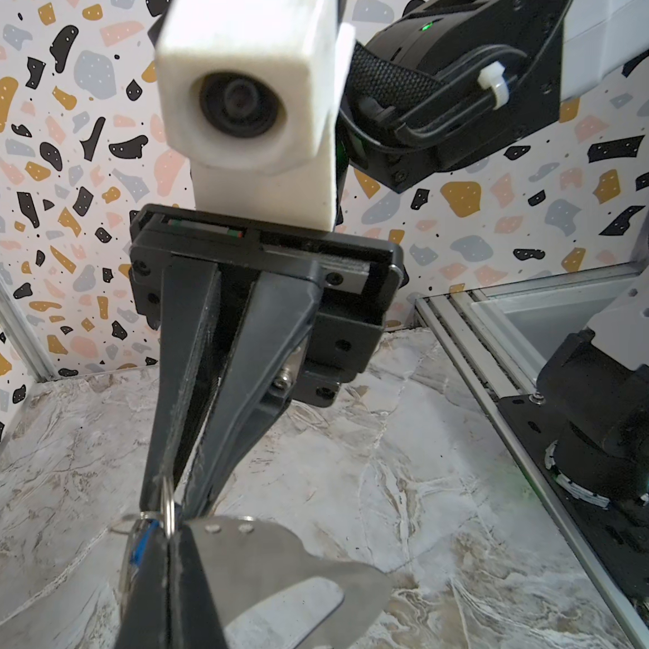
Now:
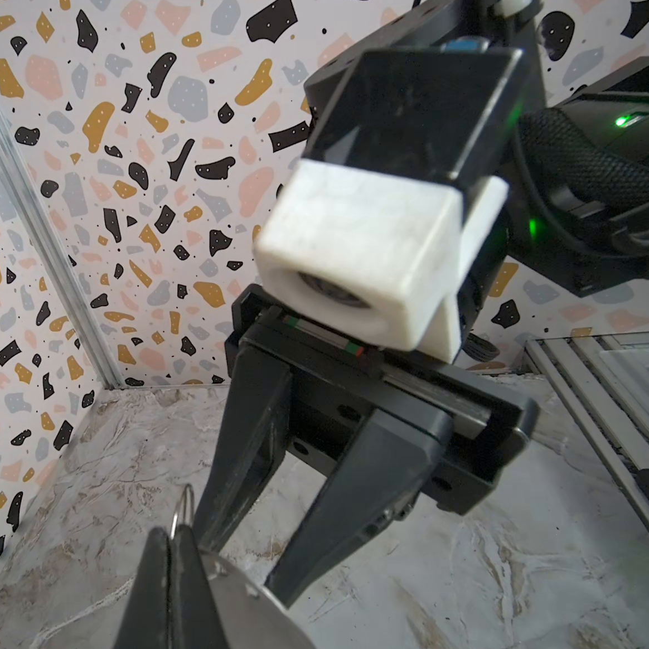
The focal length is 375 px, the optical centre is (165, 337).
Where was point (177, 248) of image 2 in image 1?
[98, 231]
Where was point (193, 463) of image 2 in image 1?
[129, 443]
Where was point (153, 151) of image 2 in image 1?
[63, 130]
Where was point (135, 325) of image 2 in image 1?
[63, 313]
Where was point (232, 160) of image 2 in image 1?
[145, 138]
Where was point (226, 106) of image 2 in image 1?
[133, 83]
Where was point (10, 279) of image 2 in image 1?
out of view
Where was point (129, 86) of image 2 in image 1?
[31, 60]
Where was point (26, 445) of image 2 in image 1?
out of view
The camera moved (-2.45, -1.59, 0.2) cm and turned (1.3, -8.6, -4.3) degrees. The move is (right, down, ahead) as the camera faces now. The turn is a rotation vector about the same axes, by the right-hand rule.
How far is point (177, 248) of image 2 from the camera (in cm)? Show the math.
In image 1: (98, 231)
Lens distortion: small, but non-square pixels can throw off triangulation
Estimated depth: about 65.1 cm
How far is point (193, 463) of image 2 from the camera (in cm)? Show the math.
In image 1: (129, 443)
Lens distortion: small, but non-square pixels can throw off triangulation
Estimated depth: about 57.8 cm
